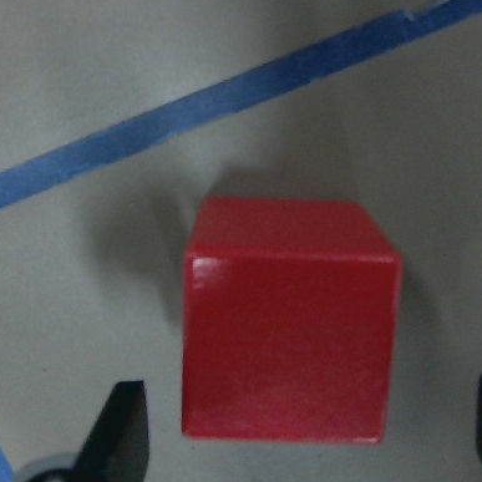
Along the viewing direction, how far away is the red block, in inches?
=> 4.7
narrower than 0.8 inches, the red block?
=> no
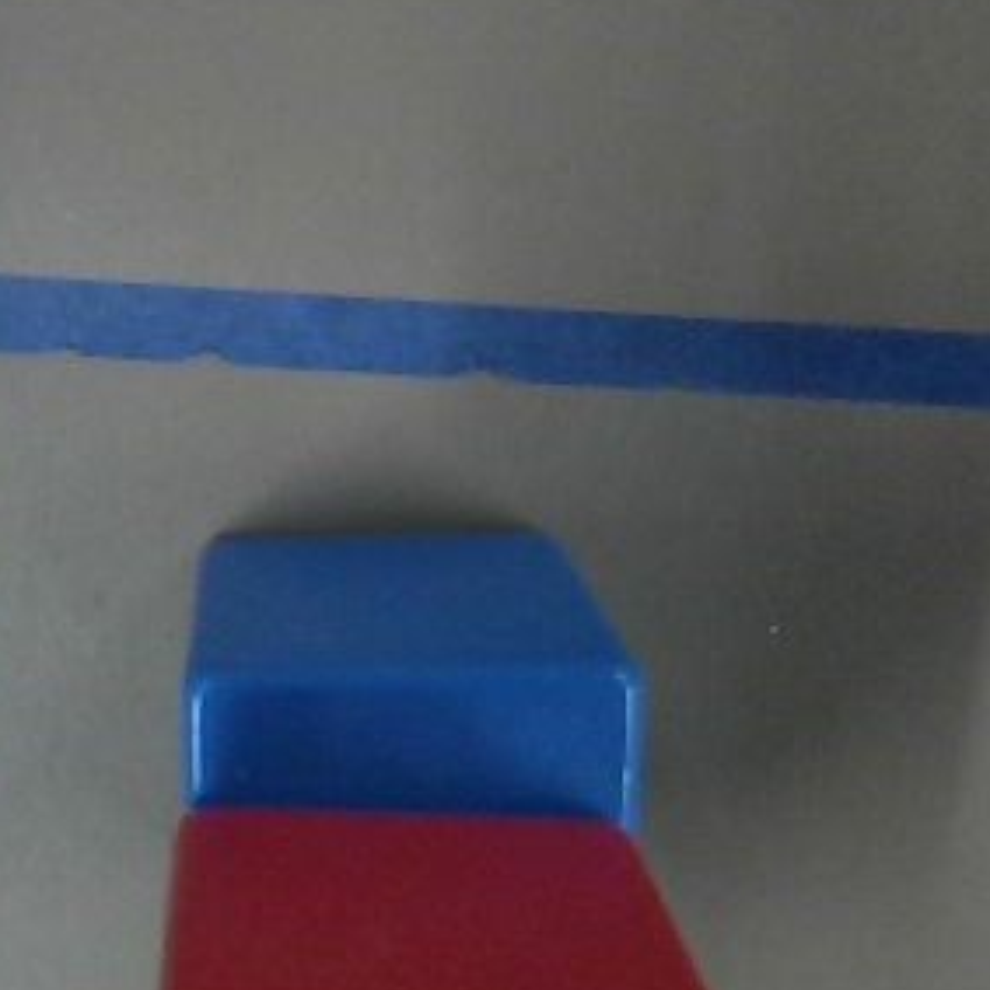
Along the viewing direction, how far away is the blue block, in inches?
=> 6.8
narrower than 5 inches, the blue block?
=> yes
